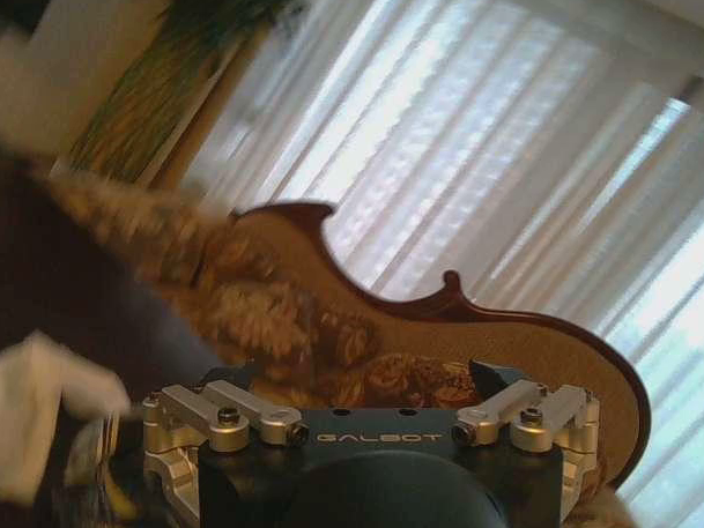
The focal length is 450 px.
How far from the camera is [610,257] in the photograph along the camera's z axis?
2.039 meters

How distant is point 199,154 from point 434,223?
146.0 cm

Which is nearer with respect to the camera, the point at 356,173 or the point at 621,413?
the point at 621,413

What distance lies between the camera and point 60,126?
253.4 centimetres

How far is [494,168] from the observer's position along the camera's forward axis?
2.179 metres

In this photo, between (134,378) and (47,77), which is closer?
(134,378)

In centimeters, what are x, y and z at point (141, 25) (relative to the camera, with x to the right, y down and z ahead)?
(-119.7, -135.7, 252.7)

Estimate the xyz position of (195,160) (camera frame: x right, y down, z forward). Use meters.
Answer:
(-0.935, -0.624, 2.686)

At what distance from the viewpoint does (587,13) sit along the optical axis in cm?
207.2

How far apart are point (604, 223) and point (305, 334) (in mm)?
1482

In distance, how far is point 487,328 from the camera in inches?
61.26

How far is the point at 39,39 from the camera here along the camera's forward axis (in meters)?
2.187

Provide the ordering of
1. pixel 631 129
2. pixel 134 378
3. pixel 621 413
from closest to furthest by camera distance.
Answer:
pixel 134 378, pixel 621 413, pixel 631 129

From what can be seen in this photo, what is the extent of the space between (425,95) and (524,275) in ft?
3.340

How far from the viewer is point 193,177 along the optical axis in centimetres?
271.5

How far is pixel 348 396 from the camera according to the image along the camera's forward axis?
137.5cm

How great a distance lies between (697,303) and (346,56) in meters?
2.038

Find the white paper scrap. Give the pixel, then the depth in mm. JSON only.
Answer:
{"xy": [29, 411], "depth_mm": 276}
